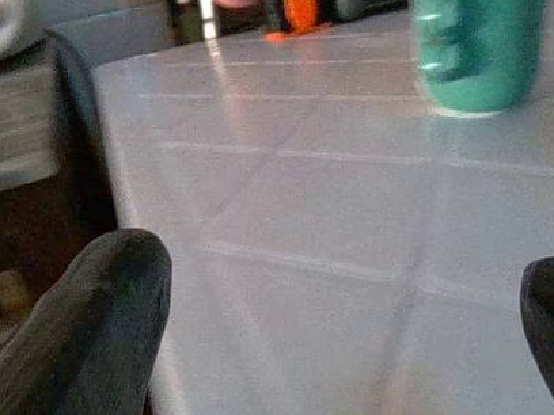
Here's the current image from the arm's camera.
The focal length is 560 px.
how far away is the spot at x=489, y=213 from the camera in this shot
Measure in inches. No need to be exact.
9
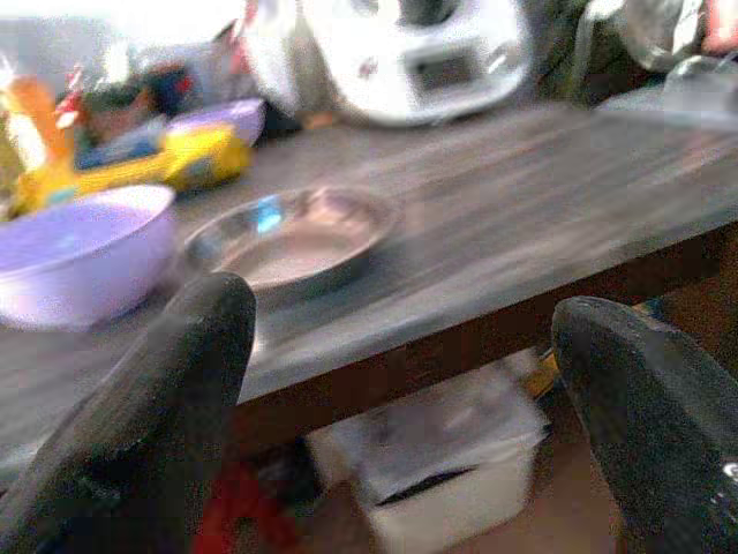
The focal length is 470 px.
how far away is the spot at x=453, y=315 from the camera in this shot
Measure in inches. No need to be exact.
11
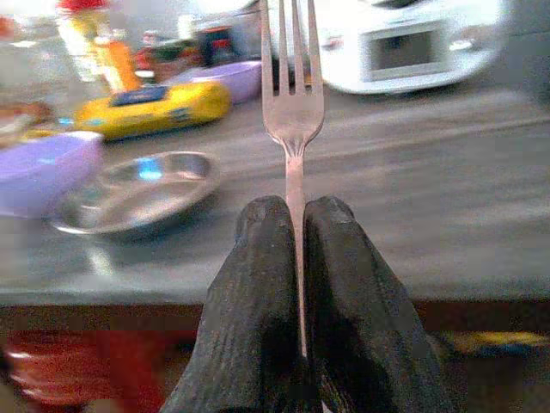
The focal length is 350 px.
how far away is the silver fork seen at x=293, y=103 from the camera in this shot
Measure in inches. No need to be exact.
5
